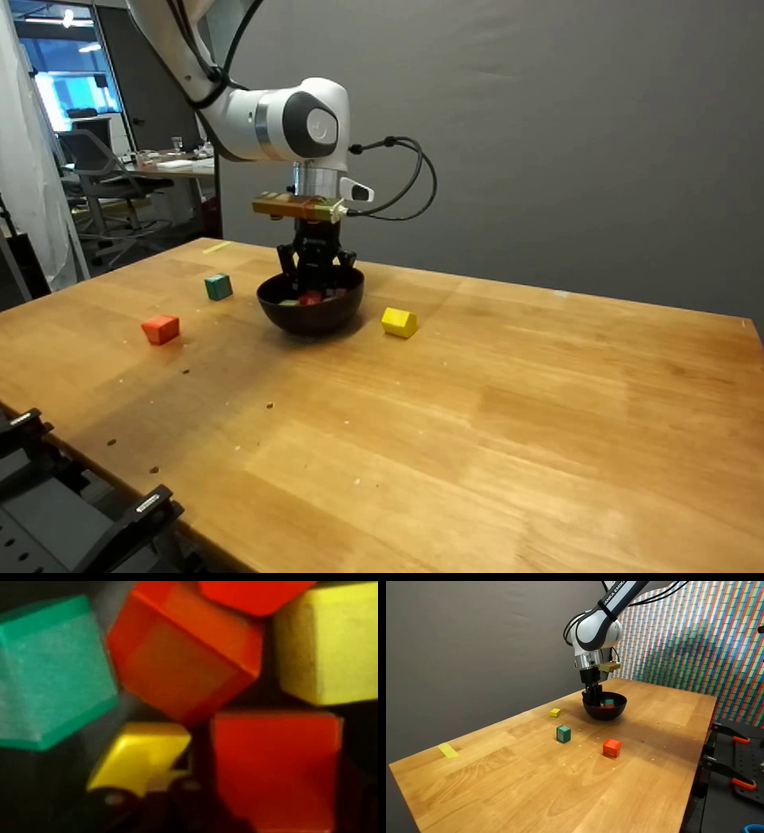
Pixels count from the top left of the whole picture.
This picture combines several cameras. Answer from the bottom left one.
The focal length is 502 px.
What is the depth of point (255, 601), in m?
0.136
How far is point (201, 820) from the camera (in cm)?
10.5
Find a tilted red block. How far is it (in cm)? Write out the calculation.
Pixel: (182, 639)
Opposite edges: (125, 599), (237, 694)
Size in the image = √((237 − 125)² + (694 − 599)²) = 147 px
Real size ≈ 4.0 cm
Depth = focal length × real size ÷ size in the image = 502 × 4.0 ÷ 147 = 13.7 cm
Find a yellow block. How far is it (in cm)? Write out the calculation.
Pixel: (357, 643)
Opposite edges: (339, 582), (348, 704)
Size in the image = √((348 − 339)² + (704 − 582)²) = 122 px
Real size ≈ 3.2 cm
Depth = focal length × real size ÷ size in the image = 502 × 3.2 ÷ 122 = 13.2 cm
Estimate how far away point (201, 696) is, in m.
0.147
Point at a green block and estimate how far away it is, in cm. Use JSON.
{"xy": [45, 677], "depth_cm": 13.0}
